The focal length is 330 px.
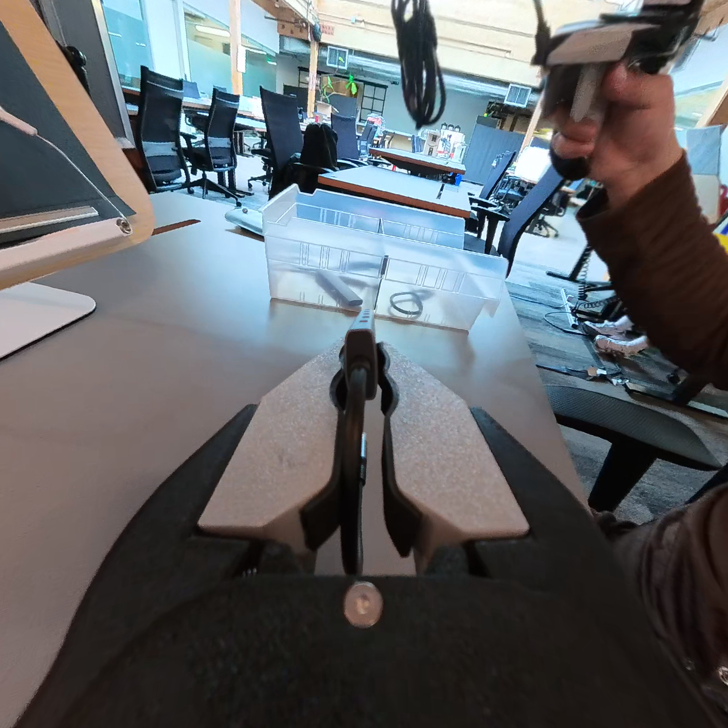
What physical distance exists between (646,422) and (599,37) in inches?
17.52

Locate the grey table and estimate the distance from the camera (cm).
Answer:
(142,362), 28.3 cm

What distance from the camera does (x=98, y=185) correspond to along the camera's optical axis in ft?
0.94

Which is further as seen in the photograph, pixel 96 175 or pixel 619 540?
pixel 619 540

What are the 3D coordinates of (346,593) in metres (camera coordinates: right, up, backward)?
(-0.003, -0.036, -0.051)

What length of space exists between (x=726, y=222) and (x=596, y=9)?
427.4 centimetres

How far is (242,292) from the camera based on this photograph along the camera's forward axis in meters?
0.42

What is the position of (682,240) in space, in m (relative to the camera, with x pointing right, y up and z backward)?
(0.334, 0.128, -0.347)

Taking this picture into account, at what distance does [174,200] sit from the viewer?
0.71 metres

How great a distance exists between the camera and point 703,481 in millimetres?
1408

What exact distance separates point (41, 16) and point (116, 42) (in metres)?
6.90

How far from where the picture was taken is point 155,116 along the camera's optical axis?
2.21 meters

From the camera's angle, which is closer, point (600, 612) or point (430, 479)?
point (600, 612)

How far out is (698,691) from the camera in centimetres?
21.4

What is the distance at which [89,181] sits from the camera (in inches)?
10.19

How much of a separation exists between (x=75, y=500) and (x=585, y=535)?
0.24 meters

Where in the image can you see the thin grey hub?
[363, 330]

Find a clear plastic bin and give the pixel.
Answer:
(442, 273)

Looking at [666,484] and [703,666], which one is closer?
[703,666]

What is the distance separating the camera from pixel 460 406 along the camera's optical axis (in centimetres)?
9.5
